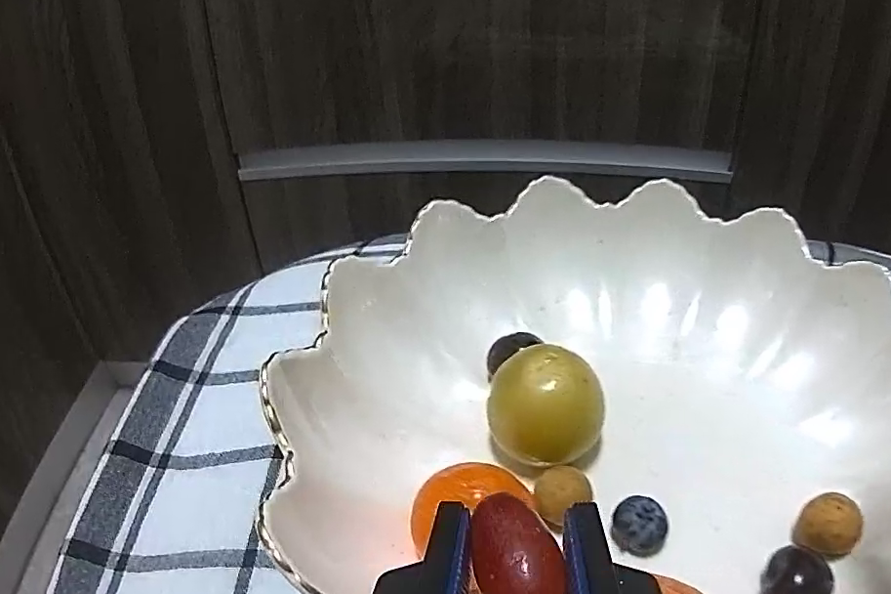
Operator: Determine the physical width of the yellow-green round fruit seen at (547, 397).
Robot: 4.5 cm
Operator: Can you tell me whether the yellow-green round fruit seen at (547, 397) or the white scalloped bowl is closer to the camera?
Robot: the yellow-green round fruit
Operator: How far away does the blueberry seen at (796, 582) sit from the point where this was shot?
Robot: 18.3 cm
Operator: Distance of the red oval fruit seen at (520, 569) from the lens?
Robot: 10.7 cm
